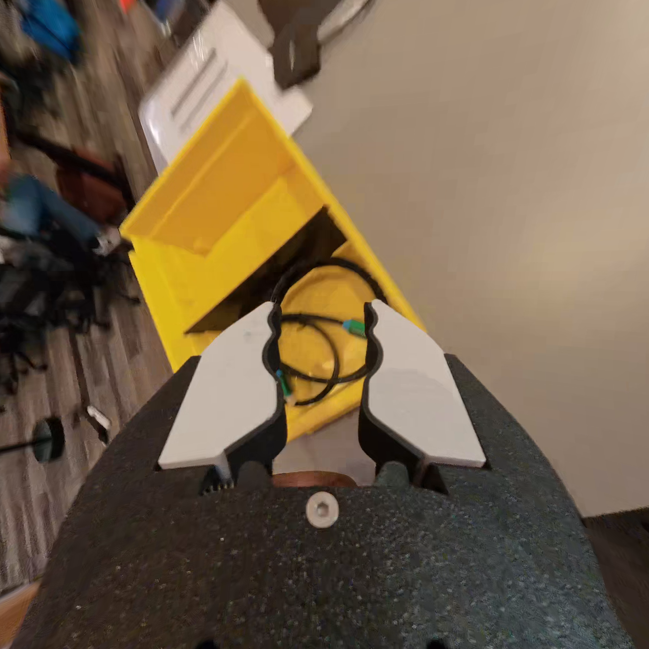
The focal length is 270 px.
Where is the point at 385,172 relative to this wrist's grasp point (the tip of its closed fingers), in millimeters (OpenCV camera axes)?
(65, -151, 144)

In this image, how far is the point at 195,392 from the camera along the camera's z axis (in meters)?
0.078

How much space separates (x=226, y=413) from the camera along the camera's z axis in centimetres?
7.2

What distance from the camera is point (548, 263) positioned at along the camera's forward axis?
22.4cm

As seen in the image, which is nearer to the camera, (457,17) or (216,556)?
(216,556)

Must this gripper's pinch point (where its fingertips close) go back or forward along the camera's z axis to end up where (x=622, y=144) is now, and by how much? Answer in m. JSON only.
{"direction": "forward", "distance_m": 0.064}

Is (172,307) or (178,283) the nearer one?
(172,307)

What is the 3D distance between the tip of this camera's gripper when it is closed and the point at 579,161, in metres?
0.249

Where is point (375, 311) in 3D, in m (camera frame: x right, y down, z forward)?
(0.021, -0.006, 0.116)

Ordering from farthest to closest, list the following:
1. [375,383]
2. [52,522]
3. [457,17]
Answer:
[52,522], [457,17], [375,383]

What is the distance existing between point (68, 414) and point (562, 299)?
10.284 feet

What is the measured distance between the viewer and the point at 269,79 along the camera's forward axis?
1.190 ft

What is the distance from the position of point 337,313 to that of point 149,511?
0.845 feet

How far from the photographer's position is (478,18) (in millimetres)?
256

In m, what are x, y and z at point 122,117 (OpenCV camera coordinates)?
(-1.563, -1.602, 2.111)

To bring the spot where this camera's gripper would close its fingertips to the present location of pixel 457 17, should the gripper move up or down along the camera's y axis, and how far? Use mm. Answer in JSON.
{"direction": "up", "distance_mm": 288}

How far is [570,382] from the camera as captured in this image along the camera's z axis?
21.4cm

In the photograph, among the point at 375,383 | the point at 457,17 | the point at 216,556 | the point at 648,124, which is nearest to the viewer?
the point at 216,556

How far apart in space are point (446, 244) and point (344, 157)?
156mm

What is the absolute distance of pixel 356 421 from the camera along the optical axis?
289mm

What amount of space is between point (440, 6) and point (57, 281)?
86.96 inches

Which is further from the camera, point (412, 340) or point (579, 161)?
point (579, 161)

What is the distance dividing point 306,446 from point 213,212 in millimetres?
306

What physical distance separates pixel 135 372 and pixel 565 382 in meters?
2.236

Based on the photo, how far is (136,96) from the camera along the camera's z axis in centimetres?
204.6

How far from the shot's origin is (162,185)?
0.285 meters

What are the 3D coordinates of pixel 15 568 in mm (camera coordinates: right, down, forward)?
(-2819, 2224, 2483)
